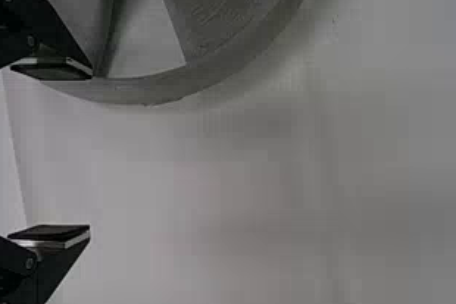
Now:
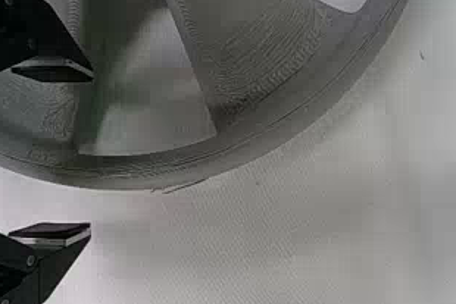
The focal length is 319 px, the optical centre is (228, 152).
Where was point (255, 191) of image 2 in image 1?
[215, 112]
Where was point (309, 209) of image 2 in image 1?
[252, 124]
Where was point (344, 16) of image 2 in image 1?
out of view
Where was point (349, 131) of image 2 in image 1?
[281, 72]
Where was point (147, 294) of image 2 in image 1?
[142, 182]
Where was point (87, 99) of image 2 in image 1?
[102, 48]
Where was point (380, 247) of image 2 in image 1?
[298, 150]
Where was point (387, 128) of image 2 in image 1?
[307, 70]
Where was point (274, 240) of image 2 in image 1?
[227, 145]
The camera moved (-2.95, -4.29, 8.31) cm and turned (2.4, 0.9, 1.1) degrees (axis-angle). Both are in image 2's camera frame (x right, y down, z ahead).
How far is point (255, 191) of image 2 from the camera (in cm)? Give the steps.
Match in image 1: (215, 112)
Lens distortion: small
Without the rotation = (215, 112) rotated by (-2.4, -0.9, -1.1) degrees = (209, 126)
Shift in y = 126 - 191 = -65 px
Pixels from centre = 126 - 152 = -26 px
Depth = (focal length * move down - pixels from centre * move ahead) / shift = (319 * (-4.29) - (-26) * 8.31) / (-65) = (-1368.51 - (-216.06)) / (-65) = -1152.45 / (-65) = 17.7 cm
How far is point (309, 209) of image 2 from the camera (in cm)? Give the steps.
Match in image 1: (252, 124)
Lens distortion: small
Without the rotation = (252, 124) rotated by (-2.4, -0.9, -1.1) degrees = (246, 137)
Shift in y = 137 - 209 = -72 px
Pixels from centre = 137 - 152 = -15 px
Depth = (focal length * move down - pixels from centre * move ahead) / shift = (319 * (-4.29) - (-15) * 8.31) / (-72) = (-1368.51 - (-124.65)) / (-72) = -1243.86 / (-72) = 17.3 cm
